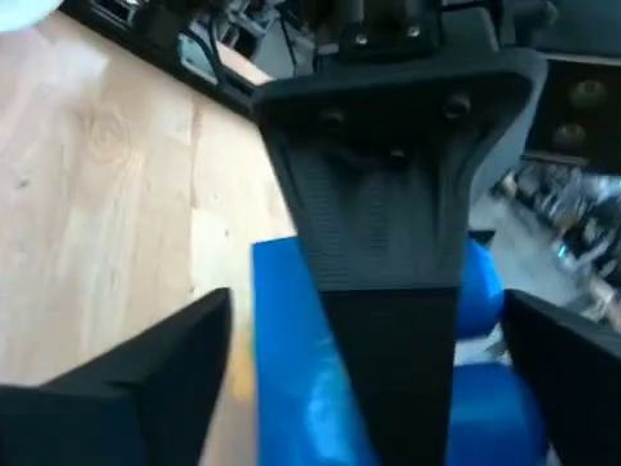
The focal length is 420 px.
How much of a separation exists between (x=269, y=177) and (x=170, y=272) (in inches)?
8.28

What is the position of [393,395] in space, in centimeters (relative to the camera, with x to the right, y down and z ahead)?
(1.7, 3.3, 8.3)

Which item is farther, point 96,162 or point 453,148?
point 96,162

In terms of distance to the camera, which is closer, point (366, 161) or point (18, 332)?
point (366, 161)

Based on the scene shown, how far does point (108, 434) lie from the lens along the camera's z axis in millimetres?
57

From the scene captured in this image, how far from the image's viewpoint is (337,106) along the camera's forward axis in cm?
9.1

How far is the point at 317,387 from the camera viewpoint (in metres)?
0.090

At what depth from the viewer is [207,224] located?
0.379 meters

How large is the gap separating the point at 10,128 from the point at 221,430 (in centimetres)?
25.3

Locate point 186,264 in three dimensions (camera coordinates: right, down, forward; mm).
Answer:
(-97, 25, 334)

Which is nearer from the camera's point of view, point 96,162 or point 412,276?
point 412,276

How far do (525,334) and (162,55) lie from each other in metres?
0.495

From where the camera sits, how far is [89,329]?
0.831 feet

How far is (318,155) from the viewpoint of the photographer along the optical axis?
94mm

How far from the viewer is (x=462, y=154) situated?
8.9 centimetres

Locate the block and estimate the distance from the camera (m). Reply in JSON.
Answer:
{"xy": [290, 322], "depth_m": 0.100}

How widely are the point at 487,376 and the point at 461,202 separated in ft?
0.134

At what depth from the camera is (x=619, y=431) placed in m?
0.067
